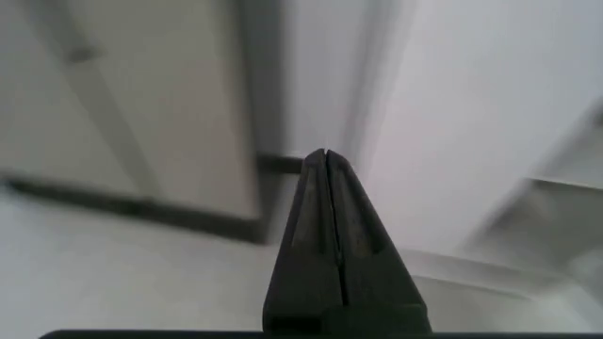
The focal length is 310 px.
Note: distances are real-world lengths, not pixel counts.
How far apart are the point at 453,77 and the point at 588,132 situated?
0.559 ft

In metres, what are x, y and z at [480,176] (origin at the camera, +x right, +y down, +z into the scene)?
(0.240, 0.004, 0.412)

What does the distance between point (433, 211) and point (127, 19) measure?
47.8cm

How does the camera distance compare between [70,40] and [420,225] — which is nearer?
[70,40]

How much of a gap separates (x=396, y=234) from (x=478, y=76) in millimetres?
304

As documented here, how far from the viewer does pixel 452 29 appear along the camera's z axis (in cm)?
28.7

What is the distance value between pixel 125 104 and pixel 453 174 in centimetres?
46.0

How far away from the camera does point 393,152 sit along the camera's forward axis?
405mm

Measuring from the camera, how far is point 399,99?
349mm

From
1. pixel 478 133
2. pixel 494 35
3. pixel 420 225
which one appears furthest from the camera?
pixel 420 225

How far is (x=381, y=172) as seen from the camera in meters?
0.436

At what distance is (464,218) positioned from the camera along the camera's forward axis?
480 millimetres

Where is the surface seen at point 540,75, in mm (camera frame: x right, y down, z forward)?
(237, -97, 304)

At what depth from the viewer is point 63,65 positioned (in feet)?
1.304

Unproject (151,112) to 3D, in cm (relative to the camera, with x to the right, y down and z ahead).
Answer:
(-21.0, -8.5, 43.1)

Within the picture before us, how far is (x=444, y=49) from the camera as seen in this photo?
30.1cm

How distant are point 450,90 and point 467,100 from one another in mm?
23

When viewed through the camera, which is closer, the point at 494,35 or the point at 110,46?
the point at 494,35

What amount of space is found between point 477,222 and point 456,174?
0.394 ft

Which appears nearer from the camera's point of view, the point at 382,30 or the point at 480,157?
the point at 382,30

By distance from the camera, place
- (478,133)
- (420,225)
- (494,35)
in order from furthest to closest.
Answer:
(420,225), (478,133), (494,35)

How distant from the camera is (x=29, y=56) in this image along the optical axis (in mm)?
394

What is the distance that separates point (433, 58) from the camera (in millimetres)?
310
